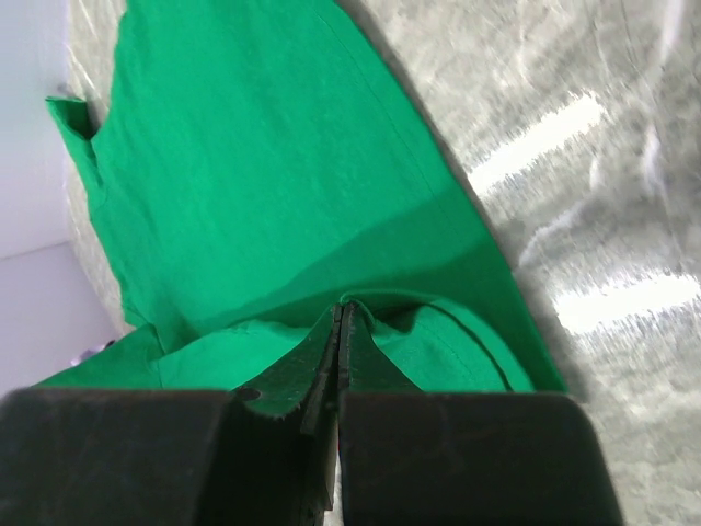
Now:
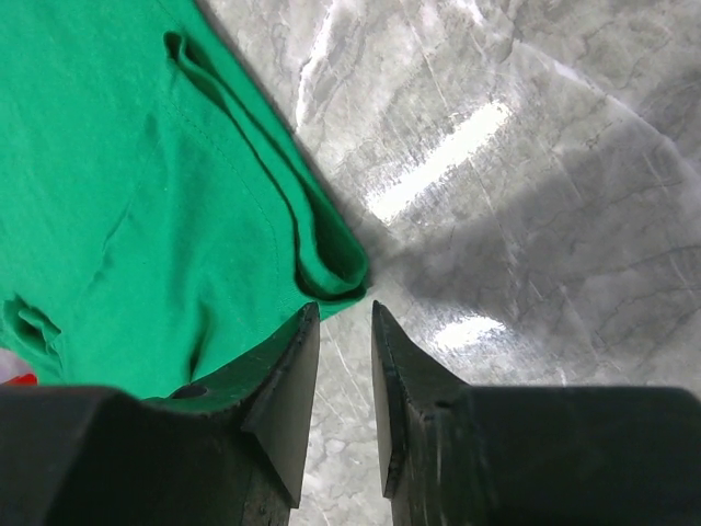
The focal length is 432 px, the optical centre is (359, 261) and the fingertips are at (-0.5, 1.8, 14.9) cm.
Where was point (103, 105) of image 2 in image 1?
[304, 187]
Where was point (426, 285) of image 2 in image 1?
[622, 425]
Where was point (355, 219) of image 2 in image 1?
[560, 353]
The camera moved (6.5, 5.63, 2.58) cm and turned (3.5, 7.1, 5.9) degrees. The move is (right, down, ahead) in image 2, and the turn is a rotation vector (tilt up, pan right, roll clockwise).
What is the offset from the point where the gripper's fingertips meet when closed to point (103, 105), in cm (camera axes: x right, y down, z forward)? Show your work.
Same point in image 1: (304, 187)
Lens distortion: small
Corrected for the turn = (304, 187) rotated by (-3.5, -7.1, -5.9) degrees = (243, 221)
Disparity in x = 243 − 103 = 140 px
Pixels from centre = 243 − 359 = -116 px
Depth = (focal length × move right − pixels from centre × move ahead) / disparity = (432 × 6.5 − (-116) × 2.58) / 140 = (2808 − (-299.28)) / 140 = 3107.28 / 140 = 22.2 cm
Right of the camera ≈ -13.3 cm
Down from the camera ≈ -8.1 cm
From the fingertips = (right, down, depth) − fingertips = (-13.3, -8.1, 22.2) − (-0.5, 1.8, 14.9) = (-12.8, -9.9, 7.3) cm
Between the fingers? no
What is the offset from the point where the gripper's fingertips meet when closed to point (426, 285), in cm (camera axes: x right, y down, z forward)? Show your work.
Same point in image 1: (622, 425)
Lens distortion: small
Corrected for the turn = (622, 425) rotated by (-3.5, -7.1, -5.9) degrees = (574, 419)
Disparity in x = 574 − 426 = 148 px
Pixels from centre = 574 − 359 = 215 px
Depth = (focal length × move right − pixels from centre × move ahead) / disparity = (432 × 6.5 − 215 × 2.58) / 148 = (2808 − 554.7) / 148 = 2253.3 / 148 = 15.2 cm
Right of the camera = (x − centre x) × depth / focal length = (426 − 359) × 15.2 / 432 = 2.4 cm
Down from the camera = (y − centre y) × depth / focal length = (285 − 261) × 15.2 / 432 = 0.8 cm
From the fingertips = (right, down, depth) − fingertips = (2.4, 0.8, 15.2) − (-0.5, 1.8, 14.9) = (2.9, -1.0, 0.3) cm
Between the fingers? maybe
